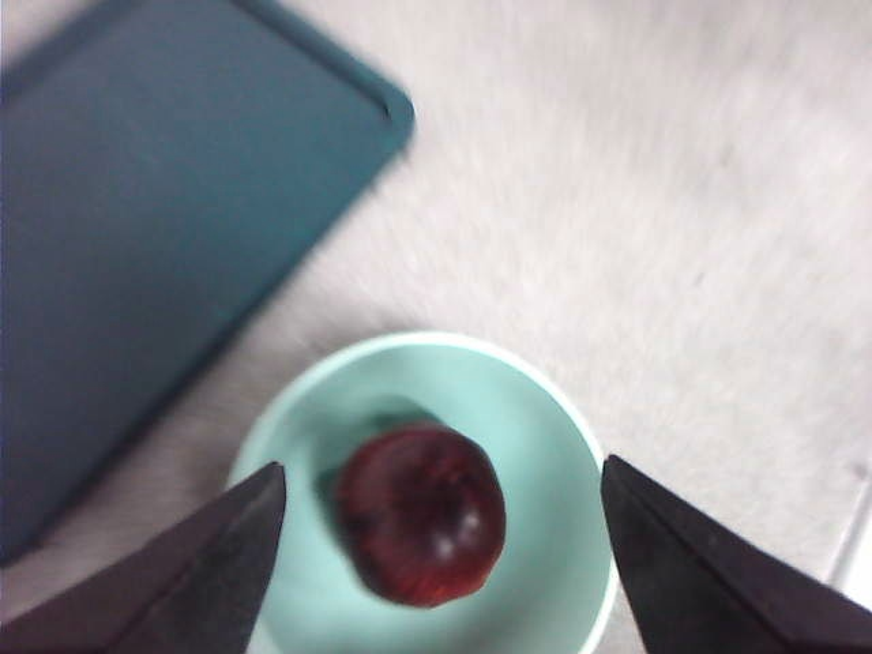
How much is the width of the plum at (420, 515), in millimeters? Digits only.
52
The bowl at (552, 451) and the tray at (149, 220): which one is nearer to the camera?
bowl
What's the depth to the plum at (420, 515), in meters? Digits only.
0.186
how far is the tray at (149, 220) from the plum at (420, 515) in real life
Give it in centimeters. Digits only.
17.8
